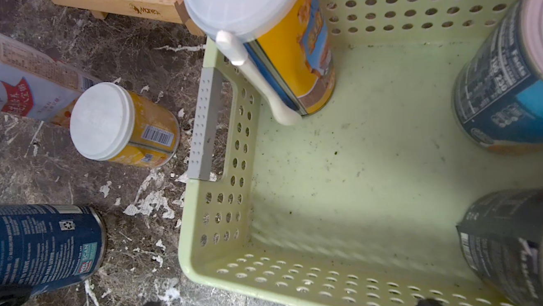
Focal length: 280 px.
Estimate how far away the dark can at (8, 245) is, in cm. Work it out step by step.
Actual size ≈ 6.3 cm
Opposite edges: (6, 205), (10, 283)
Apparent size = √((10 − 6)² + (283 − 205)²) = 78 px
Distance = focal length × actual size ÷ apparent size = 280 × 6.3 ÷ 78 = 22.6 cm
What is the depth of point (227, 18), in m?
0.135
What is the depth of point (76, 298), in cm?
32.1
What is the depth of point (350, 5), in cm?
21.8
